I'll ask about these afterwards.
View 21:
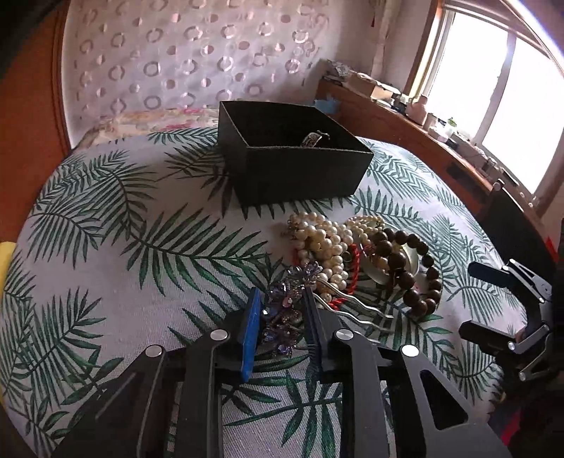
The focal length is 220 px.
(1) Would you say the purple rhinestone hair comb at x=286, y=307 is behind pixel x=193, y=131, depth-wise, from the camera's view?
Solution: no
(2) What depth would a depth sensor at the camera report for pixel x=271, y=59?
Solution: 56.5 inches
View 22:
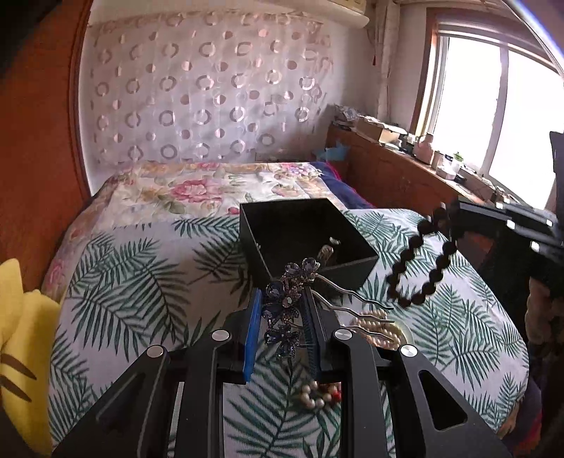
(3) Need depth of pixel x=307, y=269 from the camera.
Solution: 5.4 inches
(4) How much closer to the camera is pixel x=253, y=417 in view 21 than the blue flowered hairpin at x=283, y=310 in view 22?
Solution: 1.5 inches
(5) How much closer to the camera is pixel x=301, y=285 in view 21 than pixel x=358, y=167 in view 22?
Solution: 64.6 inches
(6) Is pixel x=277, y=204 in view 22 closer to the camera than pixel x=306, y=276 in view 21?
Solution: no
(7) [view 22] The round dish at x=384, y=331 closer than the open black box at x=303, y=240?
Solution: yes
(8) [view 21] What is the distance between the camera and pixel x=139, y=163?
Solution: 7.8 inches
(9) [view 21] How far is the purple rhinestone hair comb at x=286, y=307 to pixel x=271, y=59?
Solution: 83.2 inches
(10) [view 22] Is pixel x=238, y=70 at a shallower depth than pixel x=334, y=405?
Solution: no
